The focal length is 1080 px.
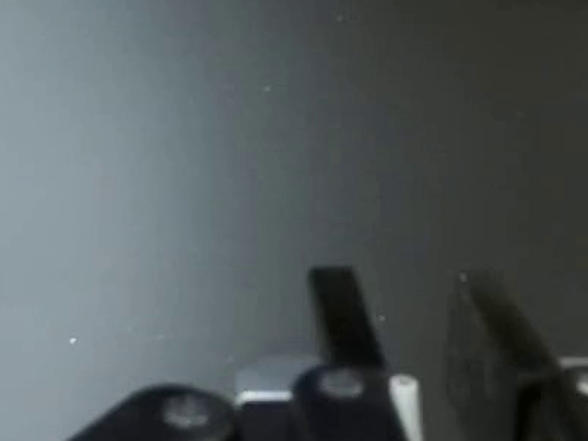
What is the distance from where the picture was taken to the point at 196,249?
28.0 cm

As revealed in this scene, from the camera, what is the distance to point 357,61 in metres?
0.30

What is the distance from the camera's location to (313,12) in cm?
30.7

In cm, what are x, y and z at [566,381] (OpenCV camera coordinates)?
(3.2, 1.9, 13.2)

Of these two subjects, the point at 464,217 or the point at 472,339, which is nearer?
the point at 472,339

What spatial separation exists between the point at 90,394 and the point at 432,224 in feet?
0.32

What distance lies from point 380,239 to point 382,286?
0.01 meters

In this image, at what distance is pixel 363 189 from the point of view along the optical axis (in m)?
0.29

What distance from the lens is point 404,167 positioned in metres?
0.29

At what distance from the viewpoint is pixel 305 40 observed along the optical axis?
0.996 ft

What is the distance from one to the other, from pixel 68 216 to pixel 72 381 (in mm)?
44

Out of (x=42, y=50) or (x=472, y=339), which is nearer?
(x=472, y=339)

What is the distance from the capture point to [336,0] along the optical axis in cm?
30.8

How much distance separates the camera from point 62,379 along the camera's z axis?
0.868 feet

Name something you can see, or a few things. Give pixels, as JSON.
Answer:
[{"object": "pen", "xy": [410, 410]}]

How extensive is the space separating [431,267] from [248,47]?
0.261ft

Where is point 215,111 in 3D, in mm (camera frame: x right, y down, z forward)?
(-22, -30, 294)
